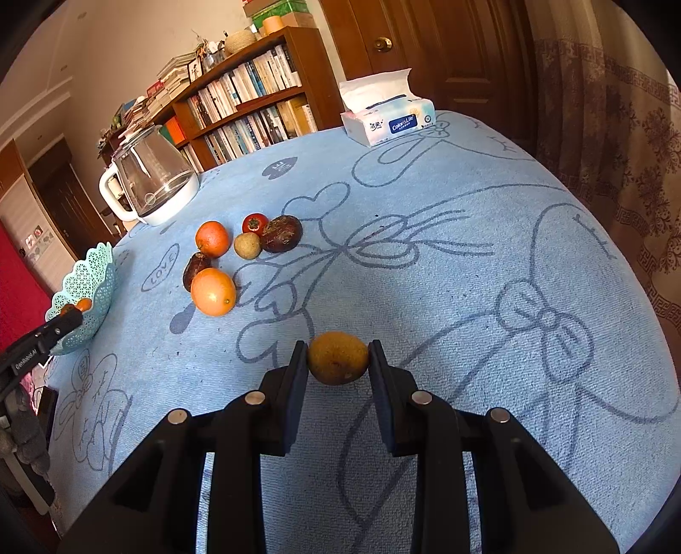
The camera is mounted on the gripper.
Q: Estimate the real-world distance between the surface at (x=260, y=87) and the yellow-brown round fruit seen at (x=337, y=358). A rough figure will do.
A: 1216 millimetres
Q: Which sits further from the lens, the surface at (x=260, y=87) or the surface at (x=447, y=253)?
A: the surface at (x=260, y=87)
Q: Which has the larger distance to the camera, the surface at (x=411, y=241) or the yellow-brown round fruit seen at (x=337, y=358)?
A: the surface at (x=411, y=241)
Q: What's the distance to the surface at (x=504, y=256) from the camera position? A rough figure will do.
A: 160 millimetres
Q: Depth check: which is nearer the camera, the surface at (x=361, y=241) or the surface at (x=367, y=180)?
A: the surface at (x=361, y=241)
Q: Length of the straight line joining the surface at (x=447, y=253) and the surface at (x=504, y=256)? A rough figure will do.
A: 44 millimetres
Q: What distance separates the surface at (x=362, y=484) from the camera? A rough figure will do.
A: 96 millimetres
